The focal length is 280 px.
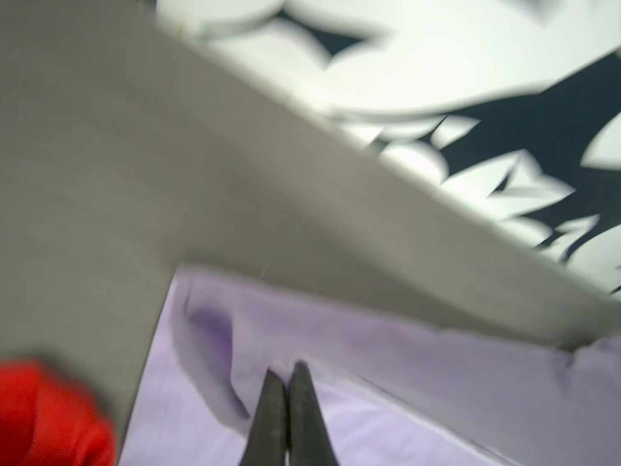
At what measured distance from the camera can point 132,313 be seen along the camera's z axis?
18.4 cm

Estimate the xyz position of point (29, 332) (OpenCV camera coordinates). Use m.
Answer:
(-0.169, 0.056, 0.155)

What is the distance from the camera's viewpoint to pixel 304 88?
303mm

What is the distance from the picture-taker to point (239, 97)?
25.3 centimetres

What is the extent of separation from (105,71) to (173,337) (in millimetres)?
195

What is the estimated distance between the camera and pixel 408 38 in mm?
243

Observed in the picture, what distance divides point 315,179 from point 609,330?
0.579 m

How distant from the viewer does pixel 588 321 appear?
0.494 meters

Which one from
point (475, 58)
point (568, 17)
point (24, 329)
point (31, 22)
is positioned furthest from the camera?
point (475, 58)

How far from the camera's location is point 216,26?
25.7 cm

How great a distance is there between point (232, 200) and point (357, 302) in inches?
5.85

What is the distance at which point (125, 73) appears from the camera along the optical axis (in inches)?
8.10

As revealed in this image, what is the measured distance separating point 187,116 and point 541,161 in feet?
1.230

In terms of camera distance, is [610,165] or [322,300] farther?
[610,165]

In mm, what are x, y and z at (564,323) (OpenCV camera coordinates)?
(368, 123, 455)

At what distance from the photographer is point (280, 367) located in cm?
8.9

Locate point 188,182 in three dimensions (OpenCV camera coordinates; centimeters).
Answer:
(-9.9, -3.9, 21.7)

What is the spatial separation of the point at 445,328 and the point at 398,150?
0.660 ft

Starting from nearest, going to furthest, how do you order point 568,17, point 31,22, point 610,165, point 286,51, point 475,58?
1. point 31,22
2. point 568,17
3. point 475,58
4. point 286,51
5. point 610,165

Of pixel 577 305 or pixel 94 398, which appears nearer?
pixel 94 398

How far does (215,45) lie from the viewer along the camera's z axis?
271mm

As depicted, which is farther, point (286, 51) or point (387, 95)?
point (387, 95)

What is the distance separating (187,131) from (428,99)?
0.771ft
